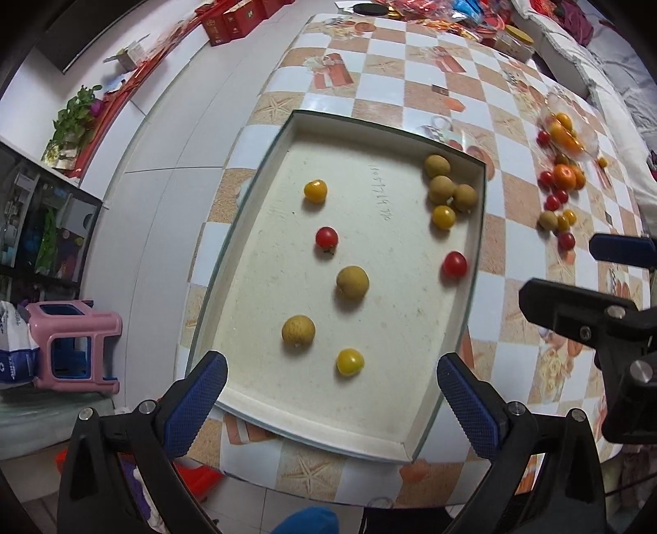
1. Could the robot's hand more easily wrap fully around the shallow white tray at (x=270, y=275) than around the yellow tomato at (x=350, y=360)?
no
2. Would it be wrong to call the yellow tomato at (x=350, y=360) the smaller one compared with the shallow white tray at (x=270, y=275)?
no
